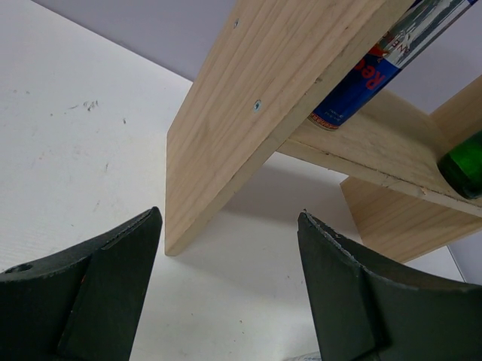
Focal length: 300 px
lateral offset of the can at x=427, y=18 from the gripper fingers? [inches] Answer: 4.6 inches right.
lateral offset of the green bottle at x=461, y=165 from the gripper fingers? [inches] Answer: 10.2 inches right.
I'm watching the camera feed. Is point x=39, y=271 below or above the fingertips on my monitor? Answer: Below.
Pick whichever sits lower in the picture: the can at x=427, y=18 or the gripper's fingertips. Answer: The gripper's fingertips.
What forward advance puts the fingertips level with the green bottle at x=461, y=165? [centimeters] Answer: Roughly 15.0 centimeters.
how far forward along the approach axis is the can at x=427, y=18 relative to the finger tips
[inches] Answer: Roughly 4.2 inches.
